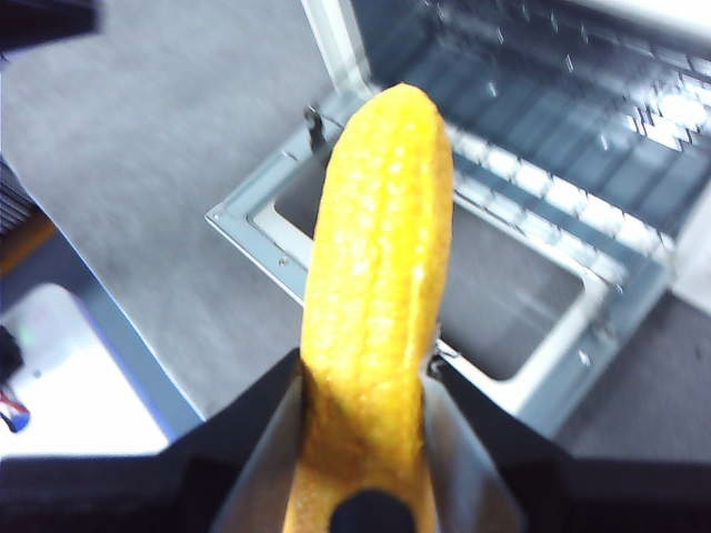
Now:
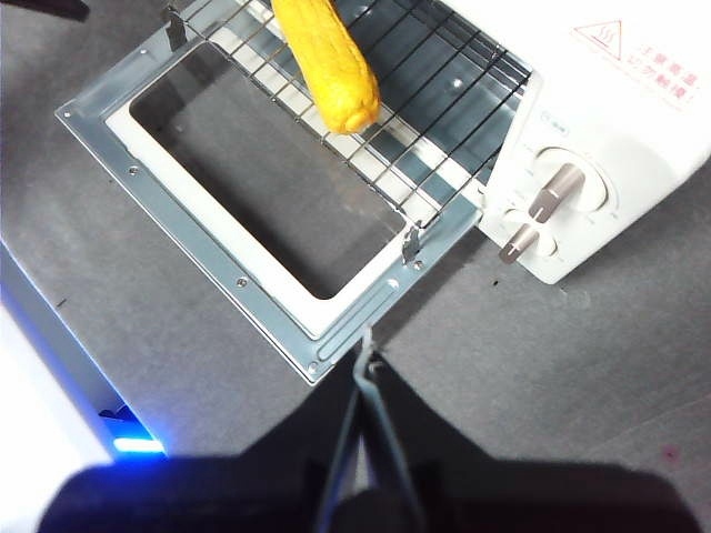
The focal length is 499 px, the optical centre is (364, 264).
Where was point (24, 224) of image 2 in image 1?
[172, 329]
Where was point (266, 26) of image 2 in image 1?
hidden
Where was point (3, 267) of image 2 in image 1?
[151, 373]
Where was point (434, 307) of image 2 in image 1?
[628, 388]
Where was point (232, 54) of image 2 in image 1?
hidden
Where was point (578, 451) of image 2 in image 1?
out of view
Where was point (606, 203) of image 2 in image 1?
out of view
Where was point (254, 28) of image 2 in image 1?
hidden
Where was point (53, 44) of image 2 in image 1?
[196, 162]
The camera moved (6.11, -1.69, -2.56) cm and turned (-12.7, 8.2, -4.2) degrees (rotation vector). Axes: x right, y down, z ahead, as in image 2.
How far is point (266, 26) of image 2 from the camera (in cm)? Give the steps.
Match in image 1: hidden, so can't triangulate
Estimated depth ~ 38.4 cm
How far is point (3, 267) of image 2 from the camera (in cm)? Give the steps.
Match in image 1: (151, 373)
Lens distortion: small
Corrected for the turn = (151, 373) rotated by (12.7, -8.2, 4.2) degrees = (62, 245)
Disparity in x = 62 - 3 = 59 px
Pixels from centre = 62 - 364 = -302 px
Depth = (focal length * move right - pixels from centre * move ahead) / disparity = (499 * 6.11 - (-302) * (-2.56)) / 59 = (3048.89 - 773.12) / 59 = 2275.77 / 59 = 38.6 cm
